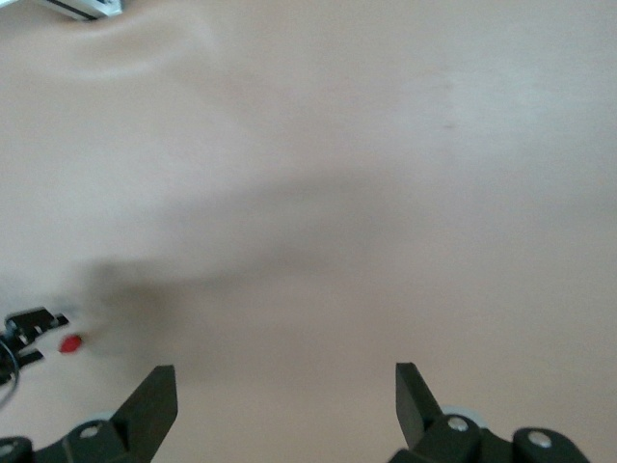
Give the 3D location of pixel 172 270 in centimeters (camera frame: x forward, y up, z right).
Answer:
(58.8, -5.9, -21.9)

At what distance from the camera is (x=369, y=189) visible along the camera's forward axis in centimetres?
49.6

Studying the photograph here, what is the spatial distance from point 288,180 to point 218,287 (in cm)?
20.3

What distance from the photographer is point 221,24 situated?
19.10 inches

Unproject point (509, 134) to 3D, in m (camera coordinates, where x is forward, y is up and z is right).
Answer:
(0.446, 0.118, 0.239)

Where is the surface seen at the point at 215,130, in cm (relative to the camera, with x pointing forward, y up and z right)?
(52.1, 14.3, -13.4)

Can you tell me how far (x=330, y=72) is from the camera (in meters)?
0.472

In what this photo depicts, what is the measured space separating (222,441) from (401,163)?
1.799 ft

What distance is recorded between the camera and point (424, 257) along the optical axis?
50.2cm

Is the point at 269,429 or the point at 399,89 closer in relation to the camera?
the point at 399,89

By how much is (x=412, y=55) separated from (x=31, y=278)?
2.345ft

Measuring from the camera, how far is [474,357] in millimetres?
520

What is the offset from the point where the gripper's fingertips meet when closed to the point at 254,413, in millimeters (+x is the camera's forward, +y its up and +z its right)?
(450, -238, -82)

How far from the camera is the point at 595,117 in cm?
42.3

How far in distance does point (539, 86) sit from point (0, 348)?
749 mm

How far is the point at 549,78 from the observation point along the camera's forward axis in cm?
42.3

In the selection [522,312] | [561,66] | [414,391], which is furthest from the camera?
[522,312]

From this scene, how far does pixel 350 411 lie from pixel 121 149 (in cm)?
53.1

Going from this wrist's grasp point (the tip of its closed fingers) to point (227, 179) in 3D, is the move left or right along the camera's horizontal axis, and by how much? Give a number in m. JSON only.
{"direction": "left", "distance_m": 0.109}

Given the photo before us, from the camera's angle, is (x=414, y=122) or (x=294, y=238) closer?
(x=414, y=122)

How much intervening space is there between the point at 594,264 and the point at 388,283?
0.255 metres

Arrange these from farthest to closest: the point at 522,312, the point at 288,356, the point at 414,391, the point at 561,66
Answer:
the point at 288,356
the point at 522,312
the point at 561,66
the point at 414,391

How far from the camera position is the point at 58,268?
637mm

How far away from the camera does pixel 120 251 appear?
0.601m

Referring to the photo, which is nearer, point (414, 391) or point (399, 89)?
point (414, 391)

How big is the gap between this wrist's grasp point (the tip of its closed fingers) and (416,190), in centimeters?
37.1

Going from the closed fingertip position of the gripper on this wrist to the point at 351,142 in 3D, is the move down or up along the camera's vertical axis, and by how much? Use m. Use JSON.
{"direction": "up", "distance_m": 0.178}
